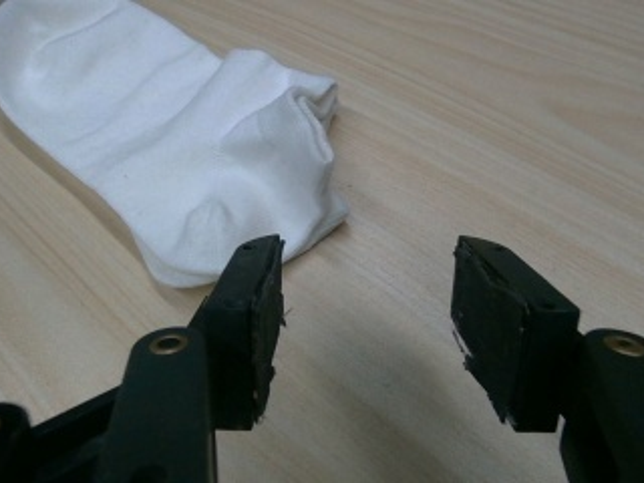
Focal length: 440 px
Which would the camera see as farther away: the surface at (375, 387) or the surface at (162, 286)?
The surface at (162, 286), it's more distant.
What's the depth to the surface at (55, 55)?
19.3 centimetres or so.
i need the depth for the surface at (258, 157)
Depth: 14.5 centimetres.
Camera-wise, the surface at (155, 155) or the surface at (431, 353), which is closer?
The surface at (431, 353), by the look of it.
Need depth of the surface at (310, 27) from the camera.
About 20.8 centimetres.
